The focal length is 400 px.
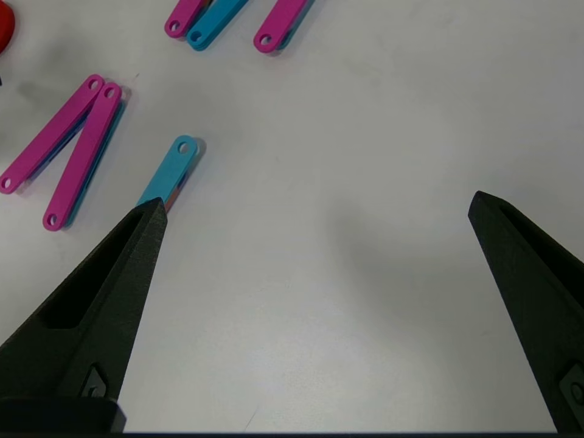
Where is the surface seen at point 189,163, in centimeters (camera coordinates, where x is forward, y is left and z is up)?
(28.9, 7.5, 4.1)

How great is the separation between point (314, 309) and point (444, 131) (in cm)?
14.3

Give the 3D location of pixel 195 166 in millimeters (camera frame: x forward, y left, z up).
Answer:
(298, 73, 39)

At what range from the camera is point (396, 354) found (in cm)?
23.5

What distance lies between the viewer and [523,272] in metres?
0.097

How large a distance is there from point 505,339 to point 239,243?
0.174 meters

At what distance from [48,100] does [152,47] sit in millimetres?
109

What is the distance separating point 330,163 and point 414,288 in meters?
0.098

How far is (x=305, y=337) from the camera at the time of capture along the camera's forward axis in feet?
0.822

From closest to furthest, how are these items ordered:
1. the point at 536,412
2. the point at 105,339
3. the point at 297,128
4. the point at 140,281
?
the point at 105,339 < the point at 140,281 < the point at 536,412 < the point at 297,128

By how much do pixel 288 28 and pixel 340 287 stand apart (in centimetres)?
19.1

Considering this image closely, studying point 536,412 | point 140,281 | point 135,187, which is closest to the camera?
point 140,281

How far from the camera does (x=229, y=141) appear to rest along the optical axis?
0.296m

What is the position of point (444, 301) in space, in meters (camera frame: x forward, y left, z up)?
(0.235, -0.091, -0.049)

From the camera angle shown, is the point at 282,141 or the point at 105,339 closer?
the point at 105,339

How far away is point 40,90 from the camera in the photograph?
35.7 centimetres

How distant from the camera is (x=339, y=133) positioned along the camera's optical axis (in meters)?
0.275

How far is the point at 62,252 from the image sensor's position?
1.027ft

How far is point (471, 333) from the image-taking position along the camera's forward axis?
0.228 m

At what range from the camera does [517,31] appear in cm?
26.0

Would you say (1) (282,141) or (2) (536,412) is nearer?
(2) (536,412)

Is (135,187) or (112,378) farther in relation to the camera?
(135,187)

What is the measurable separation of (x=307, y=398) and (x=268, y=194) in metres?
0.135
